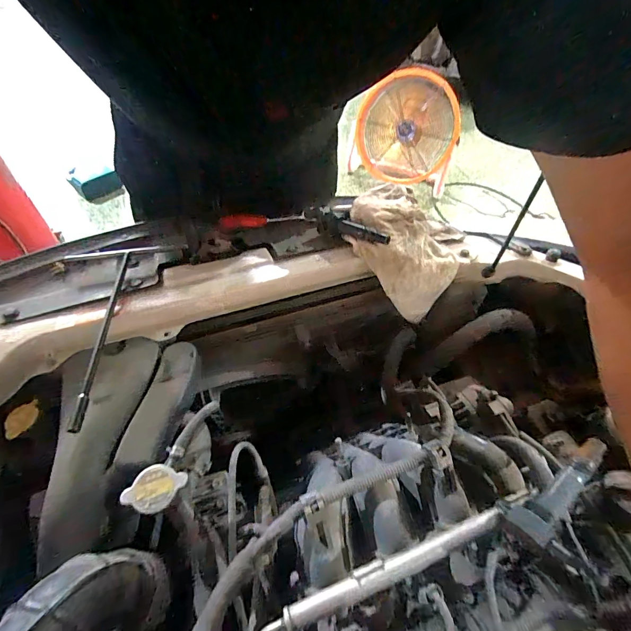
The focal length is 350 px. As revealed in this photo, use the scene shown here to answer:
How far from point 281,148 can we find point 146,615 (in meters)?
0.69

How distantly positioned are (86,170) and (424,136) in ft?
5.69

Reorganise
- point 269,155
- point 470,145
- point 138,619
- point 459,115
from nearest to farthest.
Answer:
point 138,619, point 269,155, point 459,115, point 470,145

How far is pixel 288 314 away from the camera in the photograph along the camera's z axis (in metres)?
0.61

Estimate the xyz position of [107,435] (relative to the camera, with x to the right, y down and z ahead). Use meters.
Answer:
(-0.256, 0.147, 0.434)

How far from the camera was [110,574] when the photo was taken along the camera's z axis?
0.30 meters

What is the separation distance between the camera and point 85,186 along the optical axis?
5.872 feet

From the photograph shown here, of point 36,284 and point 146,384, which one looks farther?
point 36,284

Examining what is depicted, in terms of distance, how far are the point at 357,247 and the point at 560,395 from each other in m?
0.49

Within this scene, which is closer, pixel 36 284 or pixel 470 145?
pixel 36 284

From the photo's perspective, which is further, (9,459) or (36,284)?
(36,284)

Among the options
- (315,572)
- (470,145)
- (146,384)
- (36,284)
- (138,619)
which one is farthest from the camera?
(470,145)

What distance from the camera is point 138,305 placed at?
1.731 feet

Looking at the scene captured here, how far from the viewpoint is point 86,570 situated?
0.29 meters

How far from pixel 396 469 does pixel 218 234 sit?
0.47m

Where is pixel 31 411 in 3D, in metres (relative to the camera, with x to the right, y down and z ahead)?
(-0.371, 0.125, 0.458)

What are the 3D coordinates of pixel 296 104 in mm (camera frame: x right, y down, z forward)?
(-34, -382, 636)

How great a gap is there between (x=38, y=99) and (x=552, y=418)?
2459mm

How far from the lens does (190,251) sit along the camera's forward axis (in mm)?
610

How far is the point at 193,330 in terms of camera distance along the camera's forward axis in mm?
536

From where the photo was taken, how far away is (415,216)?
2.106 ft

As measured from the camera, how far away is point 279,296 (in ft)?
1.99

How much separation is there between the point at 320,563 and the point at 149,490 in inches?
7.55
